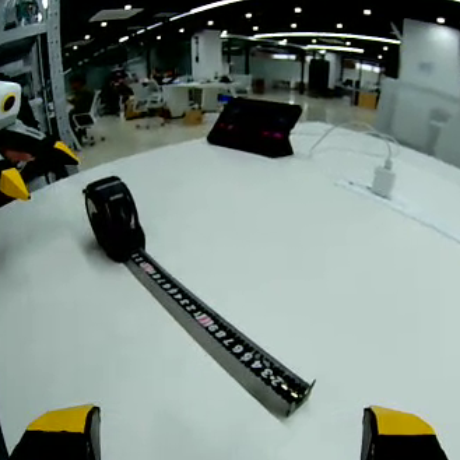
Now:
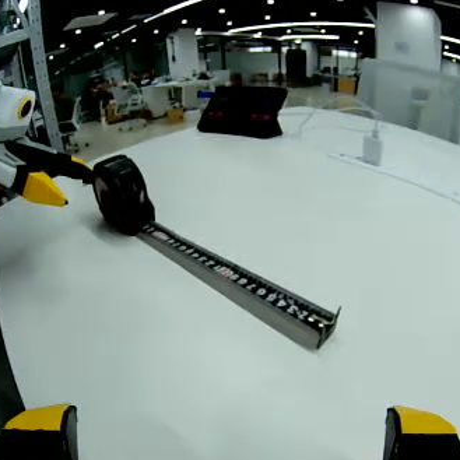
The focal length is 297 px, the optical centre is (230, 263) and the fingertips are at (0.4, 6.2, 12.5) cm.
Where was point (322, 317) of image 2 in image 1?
[295, 386]
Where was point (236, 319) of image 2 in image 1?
[209, 374]
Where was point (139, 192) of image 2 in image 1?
[129, 219]
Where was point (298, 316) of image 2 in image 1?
[271, 382]
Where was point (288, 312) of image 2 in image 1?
[262, 376]
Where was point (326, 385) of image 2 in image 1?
[289, 455]
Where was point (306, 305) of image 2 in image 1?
[281, 370]
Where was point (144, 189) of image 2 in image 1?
[135, 215]
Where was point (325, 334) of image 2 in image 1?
[294, 406]
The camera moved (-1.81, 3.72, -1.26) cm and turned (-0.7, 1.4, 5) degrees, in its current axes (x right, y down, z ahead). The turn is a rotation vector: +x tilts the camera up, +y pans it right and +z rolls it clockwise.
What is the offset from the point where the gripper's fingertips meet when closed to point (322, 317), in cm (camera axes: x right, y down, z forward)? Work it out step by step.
Same point in image 1: (295, 386)
Lens distortion: too large to triangulate
Depth ≈ 19.7 cm
Right of the camera ≈ 6.3 cm
Down from the camera ≈ 3.8 cm
Offset = (right, down, depth) - fingertips = (6.3, 3.8, 19.7) - (0.4, 6.2, 12.5) = (5.9, -2.4, 7.2) cm
If I closed now, would that point be between the fingertips? no
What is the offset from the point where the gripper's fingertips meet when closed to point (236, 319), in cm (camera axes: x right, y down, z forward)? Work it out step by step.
Same point in image 1: (209, 374)
Lens distortion: too large to triangulate
Depth ≈ 21.5 cm
Right of the camera = (x - centre x) · depth / focal length = (236 - 230) · 21.5 / 297 = 0.4 cm
Down from the camera = (y - centre y) · depth / focal length = (319 - 263) · 21.5 / 297 = 4.1 cm
Offset = (right, down, depth) - fingertips = (0.4, 4.1, 21.5) - (0.4, 6.2, 12.5) = (0.0, -2.1, 9.0) cm
If I closed now, would that point be between the fingertips? no
